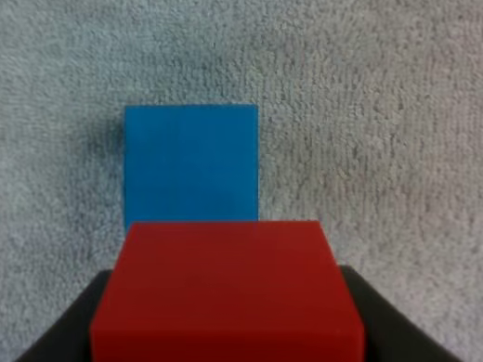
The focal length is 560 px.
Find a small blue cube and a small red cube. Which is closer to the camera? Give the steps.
Small blue cube: pixel (190, 162), depth ≈ 17.0 cm
Small red cube: pixel (228, 289), depth ≈ 9.2 cm
Comparison: 9.2 < 17.0
Closer: small red cube
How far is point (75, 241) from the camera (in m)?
0.21
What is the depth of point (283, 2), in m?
0.21
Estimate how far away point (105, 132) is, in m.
0.21
